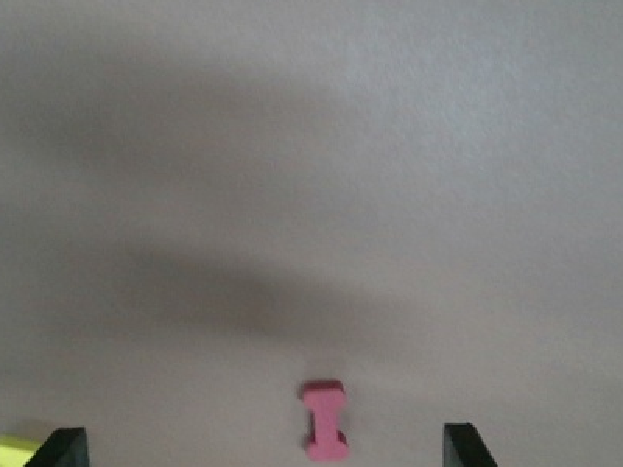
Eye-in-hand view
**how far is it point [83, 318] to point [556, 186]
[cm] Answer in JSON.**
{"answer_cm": 19.2}

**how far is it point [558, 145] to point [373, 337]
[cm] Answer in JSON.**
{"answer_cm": 10.4}

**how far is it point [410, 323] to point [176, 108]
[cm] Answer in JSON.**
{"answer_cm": 12.3}

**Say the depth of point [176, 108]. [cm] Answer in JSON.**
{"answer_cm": 22.1}

